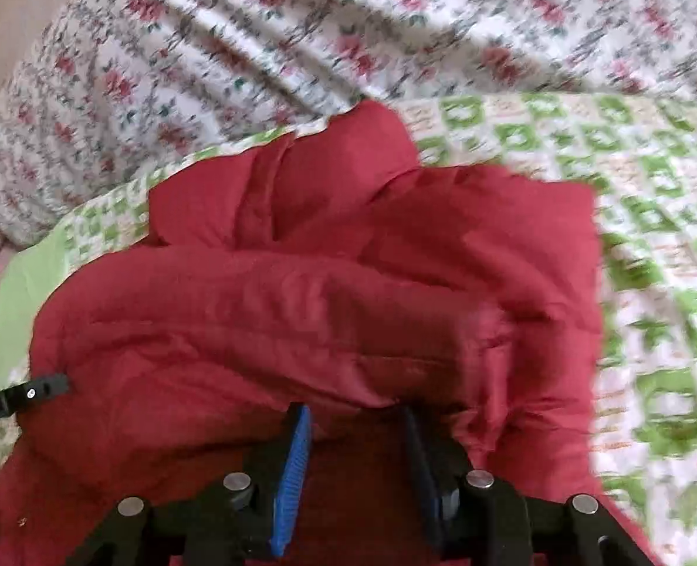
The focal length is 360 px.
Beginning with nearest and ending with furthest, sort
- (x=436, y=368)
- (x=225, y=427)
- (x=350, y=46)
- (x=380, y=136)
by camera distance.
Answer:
(x=436, y=368), (x=225, y=427), (x=380, y=136), (x=350, y=46)

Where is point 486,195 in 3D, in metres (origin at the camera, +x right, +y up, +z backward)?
(0.057, 0.037, -0.140)

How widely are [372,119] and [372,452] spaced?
234mm

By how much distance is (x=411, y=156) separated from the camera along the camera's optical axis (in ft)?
0.865

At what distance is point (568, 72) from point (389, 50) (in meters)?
0.182

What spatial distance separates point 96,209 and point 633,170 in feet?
2.114

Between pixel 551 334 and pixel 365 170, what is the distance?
0.175 metres

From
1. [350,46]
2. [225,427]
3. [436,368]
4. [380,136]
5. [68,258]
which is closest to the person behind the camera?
[436,368]

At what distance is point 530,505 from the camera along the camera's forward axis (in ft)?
0.214

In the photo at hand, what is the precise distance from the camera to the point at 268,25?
0.292 metres

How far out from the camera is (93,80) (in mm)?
315

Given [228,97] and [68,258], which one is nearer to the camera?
[228,97]

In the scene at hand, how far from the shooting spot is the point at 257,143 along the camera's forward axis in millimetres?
359

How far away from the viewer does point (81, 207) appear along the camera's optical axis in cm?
45.8

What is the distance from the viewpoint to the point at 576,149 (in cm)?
24.1

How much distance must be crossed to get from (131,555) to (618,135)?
0.388 meters

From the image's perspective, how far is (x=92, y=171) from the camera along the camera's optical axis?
42.1 cm

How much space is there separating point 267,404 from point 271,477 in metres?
0.055

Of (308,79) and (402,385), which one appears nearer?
(402,385)

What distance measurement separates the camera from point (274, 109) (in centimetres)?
35.5

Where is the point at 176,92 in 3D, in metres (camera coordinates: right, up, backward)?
(-0.193, 0.221, -0.337)

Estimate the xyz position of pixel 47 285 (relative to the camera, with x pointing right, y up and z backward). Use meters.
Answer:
(-0.532, 0.012, -0.474)

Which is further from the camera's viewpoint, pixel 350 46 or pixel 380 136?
pixel 350 46
